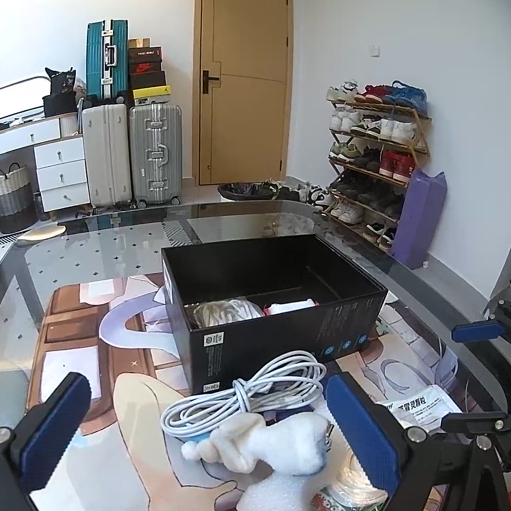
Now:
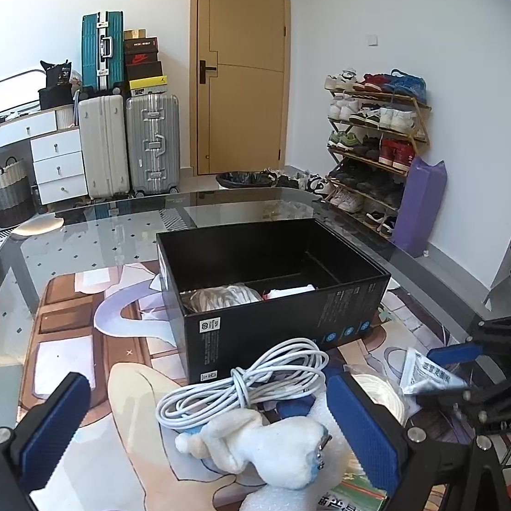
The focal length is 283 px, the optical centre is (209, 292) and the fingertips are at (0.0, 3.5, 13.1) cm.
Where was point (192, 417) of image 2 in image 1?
[196, 426]
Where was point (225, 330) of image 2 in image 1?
[228, 343]
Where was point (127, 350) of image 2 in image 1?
[132, 361]
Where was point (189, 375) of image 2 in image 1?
[192, 386]
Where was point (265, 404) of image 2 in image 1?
[265, 414]
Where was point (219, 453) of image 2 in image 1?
[229, 455]
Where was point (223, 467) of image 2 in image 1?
[234, 468]
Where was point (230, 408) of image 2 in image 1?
[233, 416]
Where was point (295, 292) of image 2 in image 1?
[296, 307]
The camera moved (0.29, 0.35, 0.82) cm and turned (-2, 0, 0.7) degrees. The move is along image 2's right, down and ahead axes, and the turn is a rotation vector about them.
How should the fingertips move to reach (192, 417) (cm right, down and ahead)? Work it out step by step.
Match in image 1: (196, 426)
Lens distortion: too large to triangulate
Depth ≈ 16.5 cm
Right of the camera ≈ -1.1 cm
Down from the camera ≈ 7.8 cm
From the fingertips = (right, down, depth) - fingertips = (-1.1, 7.8, 16.5) - (0.0, 3.5, 13.1) = (-1.1, 4.3, 3.4) cm
Between the fingers? no
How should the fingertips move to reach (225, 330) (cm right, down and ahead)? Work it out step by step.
Match in image 1: (228, 343)
Lens distortion: small
Without the rotation = (228, 343) rotated by (2, 0, -0.7) degrees = (228, 333)
Disparity in x = 228 - 225 = 3 px, too small to triangulate
Depth ≈ 17.7 cm
Right of the camera = (x - centre x) * depth / focal length = (225 - 209) * 17.7 / 283 = 1.0 cm
Down from the camera = (y - centre y) * depth / focal length = (330 - 292) * 17.7 / 283 = 2.4 cm
From the fingertips = (right, down, depth) - fingertips = (1.0, 2.4, 17.7) - (0.0, 3.5, 13.1) = (1.0, -1.1, 4.6) cm
Between the fingers? no
